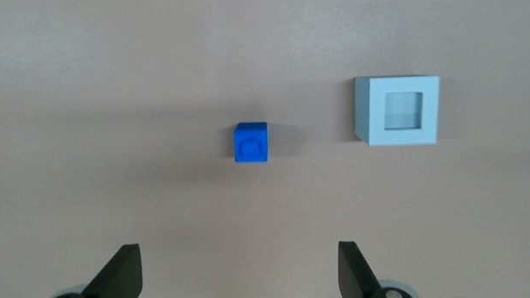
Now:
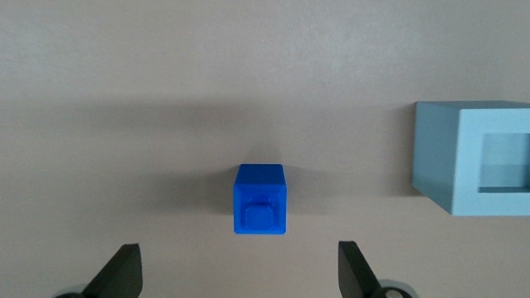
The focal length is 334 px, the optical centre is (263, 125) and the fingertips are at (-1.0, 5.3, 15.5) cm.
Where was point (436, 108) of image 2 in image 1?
[362, 79]
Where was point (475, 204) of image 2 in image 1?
[382, 137]
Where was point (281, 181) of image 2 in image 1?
[264, 128]
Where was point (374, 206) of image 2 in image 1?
[329, 147]
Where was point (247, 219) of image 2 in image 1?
[242, 151]
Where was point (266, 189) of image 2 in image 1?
[254, 133]
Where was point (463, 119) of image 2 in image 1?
[372, 85]
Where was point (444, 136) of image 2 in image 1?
[365, 96]
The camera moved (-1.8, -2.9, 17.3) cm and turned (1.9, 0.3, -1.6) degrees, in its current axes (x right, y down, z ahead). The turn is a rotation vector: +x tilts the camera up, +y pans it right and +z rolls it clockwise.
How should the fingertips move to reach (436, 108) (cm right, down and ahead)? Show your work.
Same point in image 1: (362, 79)
Lens distortion: small
Corrected for the turn = (362, 79) rotated by (-1.9, -0.3, 1.6) degrees = (361, 93)
Disparity in x = 361 - 436 = -75 px
Pixels from centre = 361 - 263 = 98 px
Depth = (focal length * move right - pixels from centre * move ahead) / disparity = (334 * (-1.8) - 98 * 17.3) / (-75) = (-601.2 - 1695.4) / (-75) = -2296.6 / (-75) = 30.6 cm
Right of the camera = (x - centre x) * depth / focal length = (436 - 263) * 30.6 / 334 = 15.8 cm
Down from the camera = (y - centre y) * depth / focal length = (108 - 125) * 30.6 / 334 = -1.6 cm
From the fingertips = (right, down, depth) - fingertips = (15.8, -1.6, 30.6) - (-1.0, 5.3, 15.5) = (16.8, -6.9, 15.1) cm
Between the fingers? no
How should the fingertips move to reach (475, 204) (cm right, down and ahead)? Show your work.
Same point in image 1: (382, 137)
Lens distortion: small
Corrected for the turn = (382, 137) rotated by (-1.9, -0.3, 1.6) degrees = (380, 151)
Disparity in x = 380 - 475 = -95 px
Pixels from centre = 380 - 263 = 117 px
Depth = (focal length * move right - pixels from centre * move ahead) / disparity = (334 * (-1.8) - 117 * 17.3) / (-95) = (-601.2 - 2024.1) / (-95) = -2625.3 / (-95) = 27.6 cm
Right of the camera ≈ 17.7 cm
Down from the camera ≈ 6.6 cm
From the fingertips = (right, down, depth) - fingertips = (17.7, 6.6, 27.6) - (-1.0, 5.3, 15.5) = (18.7, 1.3, 12.1) cm
Between the fingers? no
